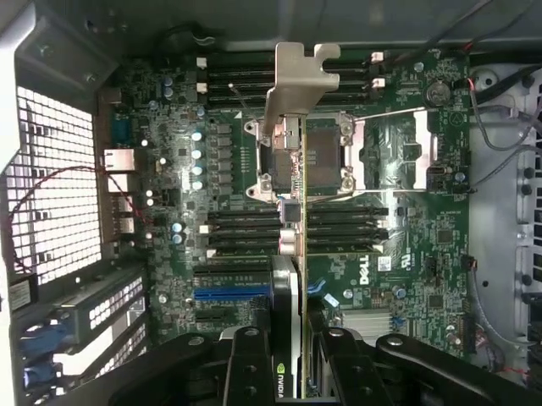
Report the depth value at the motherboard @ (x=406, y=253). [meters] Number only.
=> 0.293
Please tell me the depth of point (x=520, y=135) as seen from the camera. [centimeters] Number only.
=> 29.9
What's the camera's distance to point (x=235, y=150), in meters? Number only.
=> 0.288
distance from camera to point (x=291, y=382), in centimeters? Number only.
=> 13.3
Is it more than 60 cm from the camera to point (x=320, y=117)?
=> no
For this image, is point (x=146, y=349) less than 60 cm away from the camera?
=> yes
